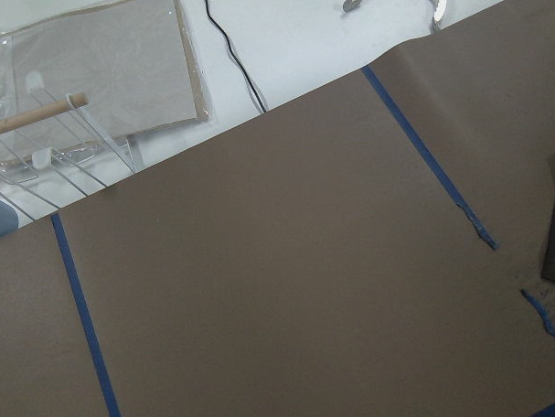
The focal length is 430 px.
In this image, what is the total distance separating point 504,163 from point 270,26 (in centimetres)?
41.5

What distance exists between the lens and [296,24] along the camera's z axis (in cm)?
67.8

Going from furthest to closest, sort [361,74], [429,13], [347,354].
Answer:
1. [429,13]
2. [361,74]
3. [347,354]

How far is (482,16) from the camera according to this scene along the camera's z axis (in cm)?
52.6

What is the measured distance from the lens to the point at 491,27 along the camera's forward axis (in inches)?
20.46

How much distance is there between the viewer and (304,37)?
0.668 m

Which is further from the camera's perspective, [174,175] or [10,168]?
[10,168]

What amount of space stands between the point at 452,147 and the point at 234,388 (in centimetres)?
34.0

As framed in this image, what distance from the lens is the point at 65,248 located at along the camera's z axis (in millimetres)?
467

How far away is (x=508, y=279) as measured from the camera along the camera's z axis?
0.417 m

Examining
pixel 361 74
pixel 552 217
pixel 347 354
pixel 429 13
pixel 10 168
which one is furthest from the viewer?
pixel 429 13

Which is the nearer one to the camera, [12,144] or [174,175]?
[174,175]

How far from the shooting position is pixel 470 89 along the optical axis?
493 millimetres

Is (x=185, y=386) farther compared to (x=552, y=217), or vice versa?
(x=552, y=217)

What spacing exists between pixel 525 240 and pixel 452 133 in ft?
0.448

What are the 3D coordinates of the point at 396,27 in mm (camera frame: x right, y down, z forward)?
(183, -278, 658)

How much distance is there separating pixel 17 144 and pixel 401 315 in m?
0.571

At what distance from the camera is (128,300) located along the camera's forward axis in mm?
441

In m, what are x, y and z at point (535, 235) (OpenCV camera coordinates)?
(0.260, 0.027, 0.430)

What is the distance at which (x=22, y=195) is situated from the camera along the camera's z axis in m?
0.584

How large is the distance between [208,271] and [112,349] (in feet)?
0.403

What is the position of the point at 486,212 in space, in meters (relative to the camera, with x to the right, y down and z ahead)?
(0.217, 0.004, 0.442)

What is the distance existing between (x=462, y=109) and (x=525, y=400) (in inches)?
11.96
